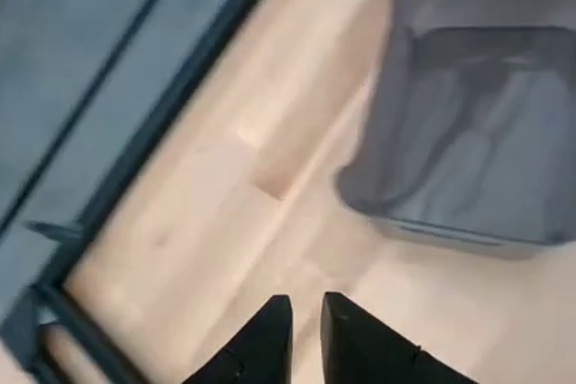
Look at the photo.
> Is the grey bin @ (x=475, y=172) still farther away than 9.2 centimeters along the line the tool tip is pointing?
yes
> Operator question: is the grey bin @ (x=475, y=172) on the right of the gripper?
yes
